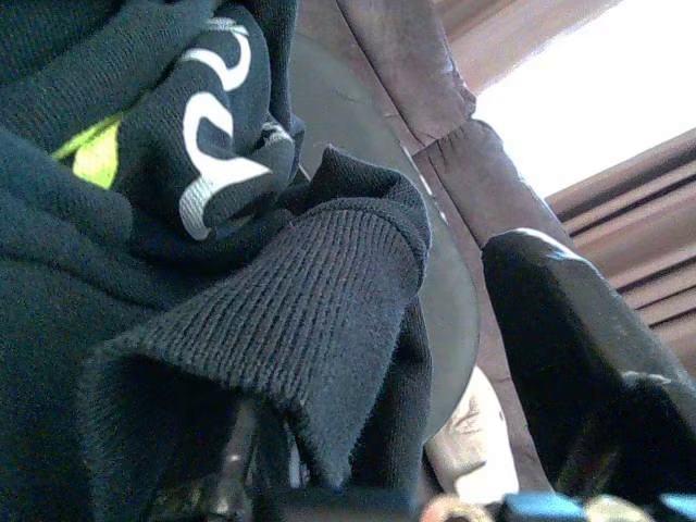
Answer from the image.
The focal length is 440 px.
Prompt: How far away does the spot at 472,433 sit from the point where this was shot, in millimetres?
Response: 758 millimetres

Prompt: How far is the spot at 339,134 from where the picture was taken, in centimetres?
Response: 39.5 centimetres

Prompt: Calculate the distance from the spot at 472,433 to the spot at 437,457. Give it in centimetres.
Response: 7.3 centimetres

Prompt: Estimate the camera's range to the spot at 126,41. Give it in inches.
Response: 3.2 inches

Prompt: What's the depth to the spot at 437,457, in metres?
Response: 0.750 metres

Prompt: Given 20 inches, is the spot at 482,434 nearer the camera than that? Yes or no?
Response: no

